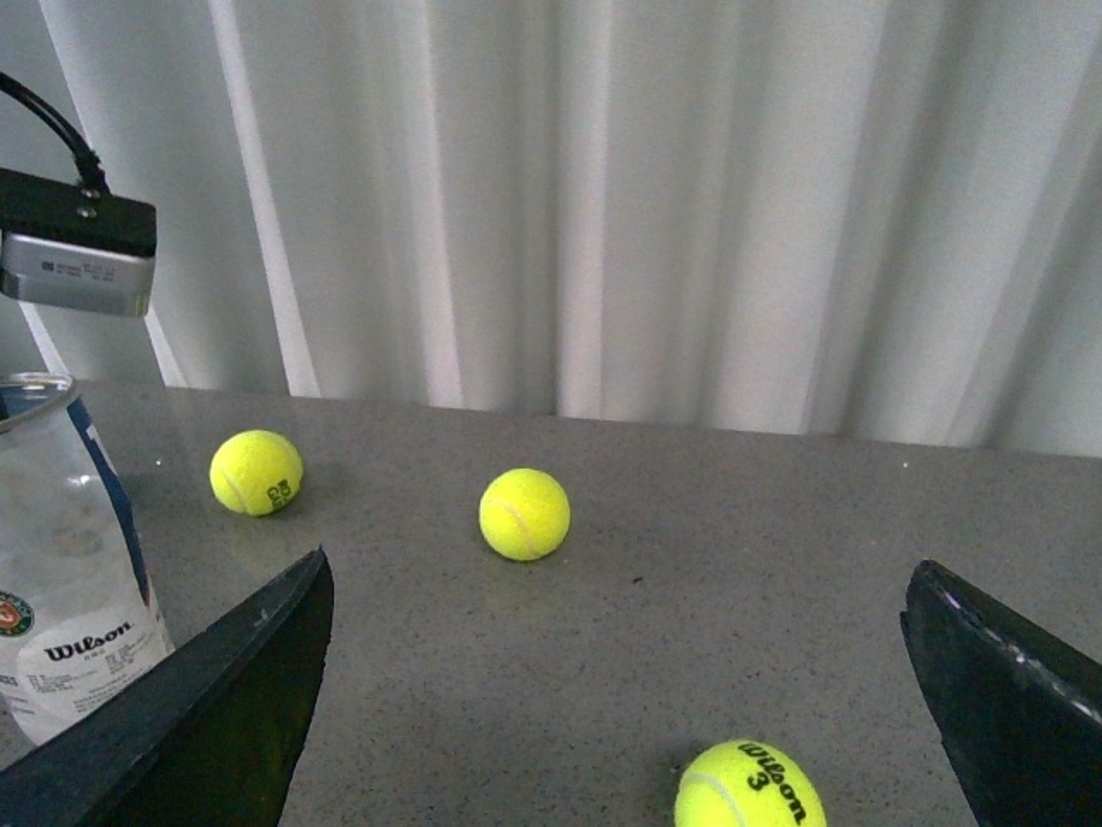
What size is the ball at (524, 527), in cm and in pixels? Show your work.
True size ~ 6.8 cm
Edge pixels: (524, 469), (524, 560)
Size in the image = 560 - 469 = 91 px
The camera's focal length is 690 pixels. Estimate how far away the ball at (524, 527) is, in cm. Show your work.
Distance from the camera = focal length * true size / size in the image = 690 * 6.8 / 91 = 51.6 cm
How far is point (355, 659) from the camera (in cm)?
44.3
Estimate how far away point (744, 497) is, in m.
0.604
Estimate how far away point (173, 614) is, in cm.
47.6
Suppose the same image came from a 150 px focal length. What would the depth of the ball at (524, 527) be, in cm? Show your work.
Distance from the camera = focal length * true size / size in the image = 150 * 6.8 / 91 = 11.2 cm
